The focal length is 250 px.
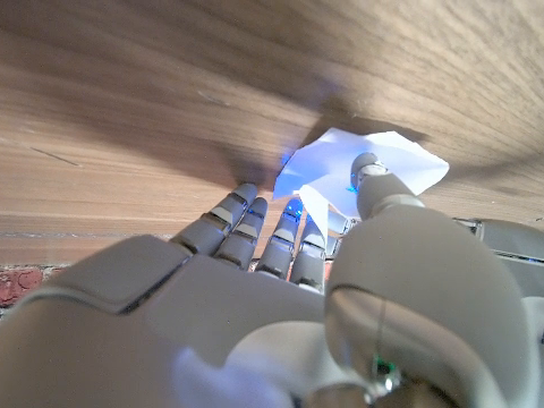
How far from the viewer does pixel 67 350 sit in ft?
0.17

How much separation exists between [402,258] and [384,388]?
2.4 cm

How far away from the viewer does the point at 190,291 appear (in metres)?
0.07

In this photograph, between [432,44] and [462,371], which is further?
[432,44]

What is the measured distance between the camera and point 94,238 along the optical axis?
0.757 ft

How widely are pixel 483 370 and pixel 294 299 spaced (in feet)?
0.13

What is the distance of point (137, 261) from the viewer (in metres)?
0.07

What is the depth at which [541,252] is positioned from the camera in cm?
16.3

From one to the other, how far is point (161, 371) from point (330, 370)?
0.04 meters

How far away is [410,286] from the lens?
4.9 cm

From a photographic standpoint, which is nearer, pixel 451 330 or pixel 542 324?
pixel 451 330

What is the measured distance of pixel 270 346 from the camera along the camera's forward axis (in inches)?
2.28

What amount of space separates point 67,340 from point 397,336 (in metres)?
0.07

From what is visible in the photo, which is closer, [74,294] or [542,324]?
[74,294]

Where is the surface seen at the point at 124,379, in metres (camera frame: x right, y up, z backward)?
(-0.029, -0.032, -0.050)

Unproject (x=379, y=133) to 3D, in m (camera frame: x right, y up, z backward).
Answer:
(0.050, 0.030, -0.115)

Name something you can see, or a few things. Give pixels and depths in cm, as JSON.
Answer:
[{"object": "label", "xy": [408, 166], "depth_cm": 12.4}]

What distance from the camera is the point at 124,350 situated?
0.176 feet
